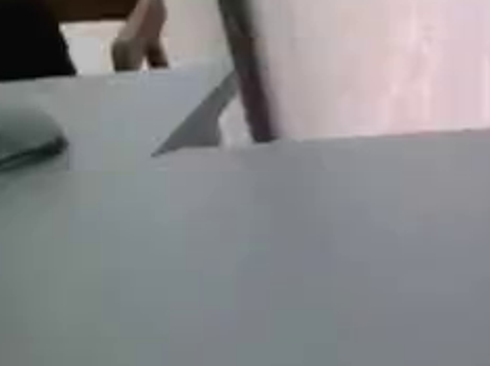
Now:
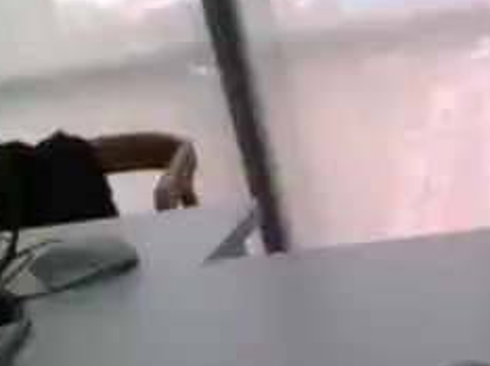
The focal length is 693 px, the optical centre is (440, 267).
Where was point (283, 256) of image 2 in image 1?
[261, 147]
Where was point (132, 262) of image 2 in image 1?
[56, 147]
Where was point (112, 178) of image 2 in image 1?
[66, 28]
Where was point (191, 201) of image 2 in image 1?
[159, 61]
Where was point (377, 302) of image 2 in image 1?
[408, 235]
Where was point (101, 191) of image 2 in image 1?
[54, 43]
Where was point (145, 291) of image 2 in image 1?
[72, 188]
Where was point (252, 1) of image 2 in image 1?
out of view
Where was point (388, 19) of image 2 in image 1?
out of view
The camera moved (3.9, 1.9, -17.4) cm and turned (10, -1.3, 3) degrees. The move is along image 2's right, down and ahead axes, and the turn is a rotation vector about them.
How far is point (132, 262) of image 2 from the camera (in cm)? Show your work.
Match in image 1: (56, 147)
Lens distortion: small
Corrected for the turn = (56, 147) rotated by (-10, 1.3, -3) degrees = (78, 289)
Shift in x = 78 - 132 = -54 px
Pixels from centre = 78 - 440 = -362 px
Depth = (focal length * move right - pixels from centre * move ahead) / shift = (693 * 3.9 - (-362) * (-17.4)) / (-54) = (2702.7 - 6298.8) / (-54) = -3596.1 / (-54) = 66.6 cm
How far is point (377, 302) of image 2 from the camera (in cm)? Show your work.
Match in image 1: (408, 235)
Lens distortion: small
Corrected for the turn = (408, 235) rotated by (-10, 1.3, -3) degrees = (425, 358)
Shift in y = 358 - 302 = 56 px
Pixels from centre = 358 - 267 = 91 px
Depth = (focal length * move down - pixels from centre * move ahead) / shift = (693 * 1.9 - 91 * (-17.4)) / 56 = (1316.7 - (-1583.4)) / 56 = 2900.1 / 56 = 51.8 cm
